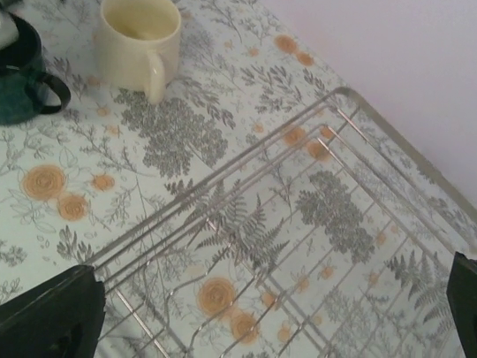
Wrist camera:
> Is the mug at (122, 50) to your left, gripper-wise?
Yes
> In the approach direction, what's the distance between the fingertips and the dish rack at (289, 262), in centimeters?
26.7 centimeters
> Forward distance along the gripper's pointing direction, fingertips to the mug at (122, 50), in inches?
14.0 inches
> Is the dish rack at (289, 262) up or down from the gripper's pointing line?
Down
